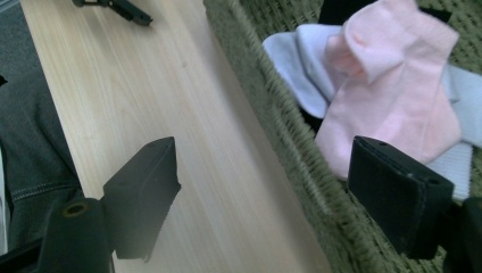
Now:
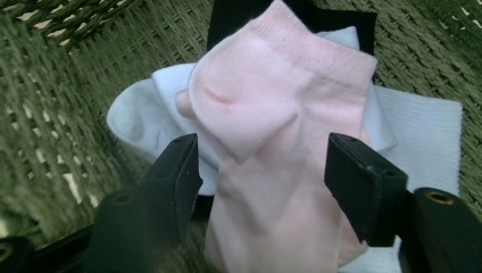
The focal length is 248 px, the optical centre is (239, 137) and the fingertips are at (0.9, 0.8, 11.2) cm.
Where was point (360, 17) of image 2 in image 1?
[441, 14]
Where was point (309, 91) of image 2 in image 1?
[411, 50]
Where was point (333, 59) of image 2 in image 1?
[431, 30]
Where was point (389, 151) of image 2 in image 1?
[453, 104]
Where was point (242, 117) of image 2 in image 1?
[370, 56]
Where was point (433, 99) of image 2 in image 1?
out of view
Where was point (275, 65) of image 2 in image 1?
[393, 28]
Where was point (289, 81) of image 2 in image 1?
[400, 40]
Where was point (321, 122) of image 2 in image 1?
[414, 72]
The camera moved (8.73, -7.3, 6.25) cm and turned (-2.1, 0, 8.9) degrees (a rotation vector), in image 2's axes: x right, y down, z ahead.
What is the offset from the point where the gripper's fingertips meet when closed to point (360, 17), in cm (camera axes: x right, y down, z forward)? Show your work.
Same point in image 1: (441, 14)
Lens distortion: small
With the camera's turn undone = (441, 14) rotated by (2.1, 0, -8.9) degrees = (423, -28)
Disparity in x = 423 - 360 = 63 px
Pixels from centre = 423 - 239 = 184 px
Depth = (focal length · move right - pixels from centre · move ahead) / disparity = (248 · 8.73 - 184 · 6.25) / 63 = (2165.04 - 1150) / 63 = 1015.04 / 63 = 16.1 cm
Right of the camera = (x - centre x) · depth / focal length = (360 - 239) · 16.1 / 248 = 7.9 cm
Down from the camera = (y - centre y) · depth / focal length = (17 - 137) · 16.1 / 248 = -7.8 cm
From the fingertips = (right, down, depth) - fingertips = (7.9, -7.8, 16.1) - (0.9, 0.8, 11.2) = (7.0, -8.6, 4.9) cm
Would closing now pinch that exact spot? no
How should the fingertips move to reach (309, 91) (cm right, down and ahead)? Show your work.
Same point in image 1: (411, 50)
Lens distortion: small
With the camera's turn undone = (411, 50) rotated by (2.1, 0, -8.9) degrees = (397, 14)
Disparity in x = 397 - 309 = 88 px
Pixels from centre = 397 - 239 = 158 px
Depth = (focal length · move right - pixels from centre · move ahead) / disparity = (248 · 8.73 - 158 · 6.25) / 88 = (2165.04 - 987.5) / 88 = 1177.54 / 88 = 13.4 cm
Right of the camera = (x - centre x) · depth / focal length = (309 - 239) · 13.4 / 248 = 3.8 cm
Down from the camera = (y - centre y) · depth / focal length = (91 - 137) · 13.4 / 248 = -2.5 cm
From the fingertips = (right, down, depth) - fingertips = (3.8, -2.5, 13.4) - (0.9, 0.8, 11.2) = (2.9, -3.3, 2.2) cm
Would closing now pinch that exact spot? no
